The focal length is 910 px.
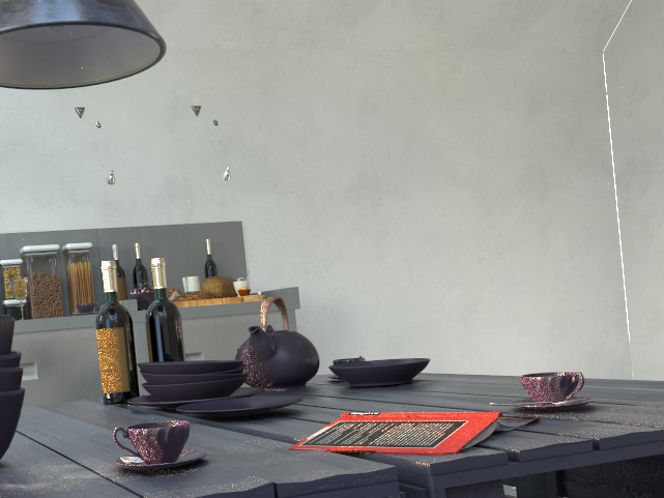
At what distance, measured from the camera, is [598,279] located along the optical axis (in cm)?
572

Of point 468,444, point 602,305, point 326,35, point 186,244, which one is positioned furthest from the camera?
point 602,305

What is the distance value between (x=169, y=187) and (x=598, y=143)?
8.80 ft

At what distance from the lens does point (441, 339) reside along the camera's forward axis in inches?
204

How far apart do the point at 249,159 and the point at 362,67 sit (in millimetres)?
854

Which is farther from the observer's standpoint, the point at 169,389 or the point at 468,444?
the point at 169,389

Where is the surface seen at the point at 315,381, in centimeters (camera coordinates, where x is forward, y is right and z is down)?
(240, -4, 35)

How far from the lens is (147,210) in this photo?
445 centimetres

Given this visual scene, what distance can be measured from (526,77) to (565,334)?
4.88ft

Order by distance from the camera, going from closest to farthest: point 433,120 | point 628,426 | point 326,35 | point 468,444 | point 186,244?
point 468,444
point 628,426
point 186,244
point 326,35
point 433,120

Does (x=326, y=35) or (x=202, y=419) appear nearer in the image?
(x=202, y=419)

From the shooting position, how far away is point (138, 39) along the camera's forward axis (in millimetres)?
1908

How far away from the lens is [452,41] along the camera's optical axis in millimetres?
5361

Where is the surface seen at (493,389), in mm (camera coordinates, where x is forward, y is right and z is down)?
(1846, 308, 277)

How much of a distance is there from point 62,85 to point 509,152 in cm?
386

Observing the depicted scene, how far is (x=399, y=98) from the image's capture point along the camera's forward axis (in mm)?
5207

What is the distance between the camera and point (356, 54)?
511cm

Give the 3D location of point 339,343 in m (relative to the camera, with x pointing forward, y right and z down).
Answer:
(4.87, 0.04, 0.50)

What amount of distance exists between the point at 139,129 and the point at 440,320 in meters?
1.95

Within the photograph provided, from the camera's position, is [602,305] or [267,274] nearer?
[267,274]

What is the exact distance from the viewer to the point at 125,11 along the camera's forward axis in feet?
5.53

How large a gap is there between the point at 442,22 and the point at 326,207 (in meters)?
1.20

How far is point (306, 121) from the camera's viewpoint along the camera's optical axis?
492 centimetres
